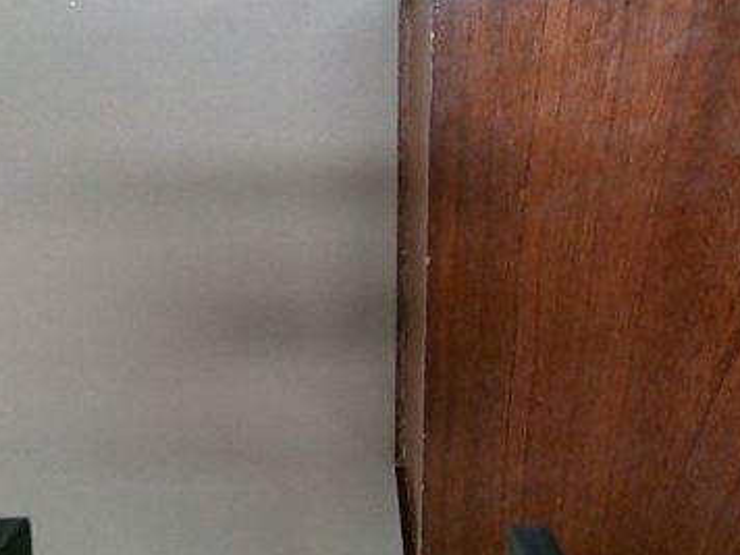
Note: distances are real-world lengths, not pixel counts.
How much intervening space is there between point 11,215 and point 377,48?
0.264 m

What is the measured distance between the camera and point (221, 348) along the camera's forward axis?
0.557 meters

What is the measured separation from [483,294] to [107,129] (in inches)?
11.61

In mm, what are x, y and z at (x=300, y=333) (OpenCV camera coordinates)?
(-48, 38, 555)

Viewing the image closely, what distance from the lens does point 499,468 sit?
355mm

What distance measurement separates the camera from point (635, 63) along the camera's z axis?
0.300 meters

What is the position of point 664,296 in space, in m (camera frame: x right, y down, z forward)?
(0.118, 0.007, 0.331)

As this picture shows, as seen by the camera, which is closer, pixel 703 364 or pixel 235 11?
pixel 703 364

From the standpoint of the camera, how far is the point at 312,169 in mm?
517

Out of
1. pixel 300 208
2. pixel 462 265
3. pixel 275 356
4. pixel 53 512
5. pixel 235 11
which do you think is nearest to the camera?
pixel 462 265

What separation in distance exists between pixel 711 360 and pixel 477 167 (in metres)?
0.130

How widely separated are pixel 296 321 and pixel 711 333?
28.7 cm

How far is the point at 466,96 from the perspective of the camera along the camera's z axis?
301 mm

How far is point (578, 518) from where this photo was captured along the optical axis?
0.365 metres

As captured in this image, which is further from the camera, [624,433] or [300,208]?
[300,208]

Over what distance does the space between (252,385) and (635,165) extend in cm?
33.6

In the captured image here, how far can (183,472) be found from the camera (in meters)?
0.590

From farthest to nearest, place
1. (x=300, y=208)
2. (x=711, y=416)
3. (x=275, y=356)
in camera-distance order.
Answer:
(x=275, y=356) → (x=300, y=208) → (x=711, y=416)

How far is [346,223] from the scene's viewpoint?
53.0 centimetres

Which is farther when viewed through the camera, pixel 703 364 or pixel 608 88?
pixel 703 364

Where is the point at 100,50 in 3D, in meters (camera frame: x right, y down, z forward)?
(-0.168, -0.141, 0.487)

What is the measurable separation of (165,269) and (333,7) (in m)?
0.204

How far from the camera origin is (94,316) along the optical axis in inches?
21.50
